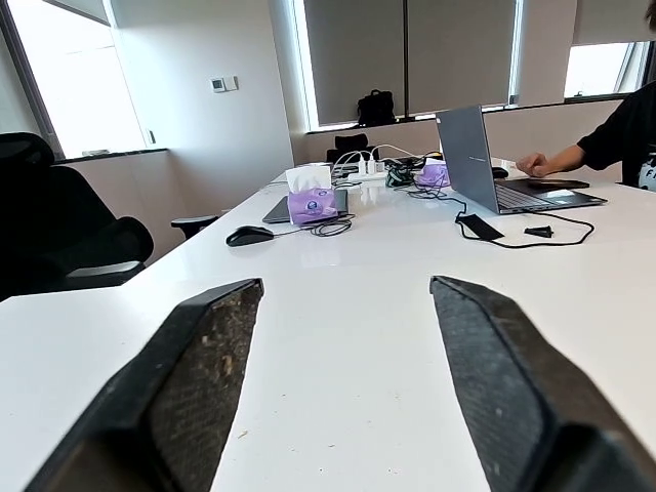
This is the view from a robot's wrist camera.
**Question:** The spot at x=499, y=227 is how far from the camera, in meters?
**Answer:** 0.62 meters

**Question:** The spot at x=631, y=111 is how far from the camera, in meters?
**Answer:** 0.91 meters

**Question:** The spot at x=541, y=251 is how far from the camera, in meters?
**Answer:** 0.50 meters

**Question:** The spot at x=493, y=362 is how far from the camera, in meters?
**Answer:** 0.06 meters

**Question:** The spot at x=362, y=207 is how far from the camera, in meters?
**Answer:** 0.92 meters

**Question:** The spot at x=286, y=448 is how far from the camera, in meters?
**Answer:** 0.24 meters

